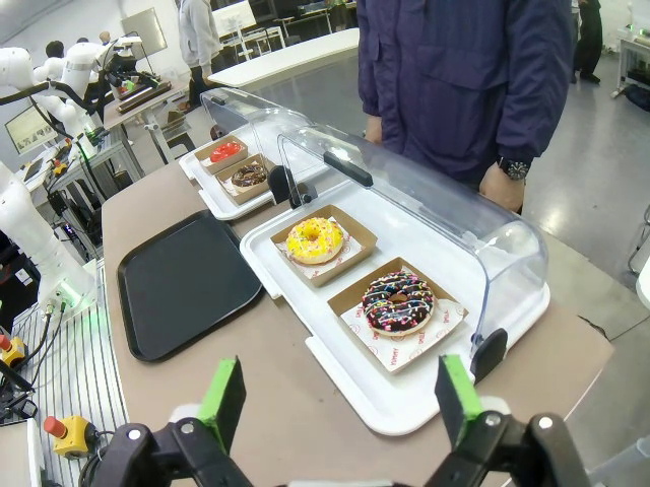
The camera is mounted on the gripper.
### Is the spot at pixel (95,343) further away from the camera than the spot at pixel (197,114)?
nope

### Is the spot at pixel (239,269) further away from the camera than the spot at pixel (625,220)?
nope

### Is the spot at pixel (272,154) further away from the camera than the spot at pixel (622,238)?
nope

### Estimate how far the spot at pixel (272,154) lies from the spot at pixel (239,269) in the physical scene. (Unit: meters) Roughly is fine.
about 0.3 meters

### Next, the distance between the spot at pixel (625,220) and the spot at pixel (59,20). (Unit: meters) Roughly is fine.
about 7.1 meters

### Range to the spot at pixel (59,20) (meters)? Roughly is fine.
about 3.8 meters

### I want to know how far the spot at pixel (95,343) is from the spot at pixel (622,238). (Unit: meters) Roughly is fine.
about 2.1 meters

